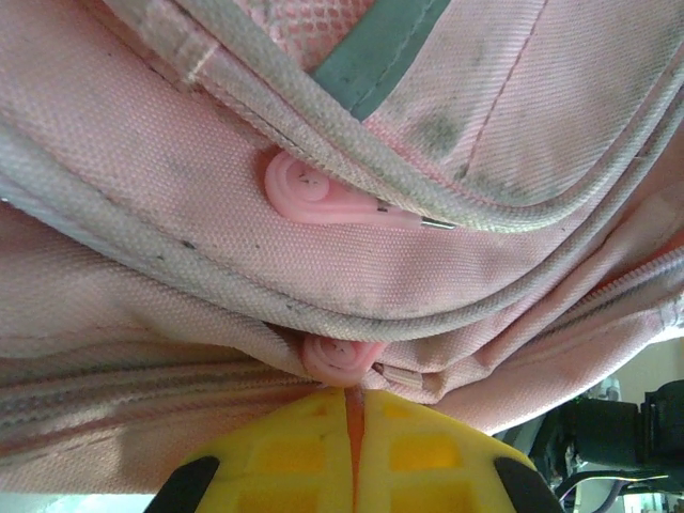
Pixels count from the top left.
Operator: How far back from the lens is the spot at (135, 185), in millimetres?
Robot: 72 millimetres or so.
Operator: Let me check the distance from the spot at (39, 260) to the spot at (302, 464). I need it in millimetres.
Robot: About 56 millimetres.
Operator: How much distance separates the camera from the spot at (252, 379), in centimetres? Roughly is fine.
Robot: Depth: 9 centimetres.
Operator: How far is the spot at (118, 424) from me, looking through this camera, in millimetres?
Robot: The depth is 82 millimetres.
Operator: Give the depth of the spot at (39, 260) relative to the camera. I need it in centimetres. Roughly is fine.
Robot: The camera is 7 centimetres from the spot at (39, 260).
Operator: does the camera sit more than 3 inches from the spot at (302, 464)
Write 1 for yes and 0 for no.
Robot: 0
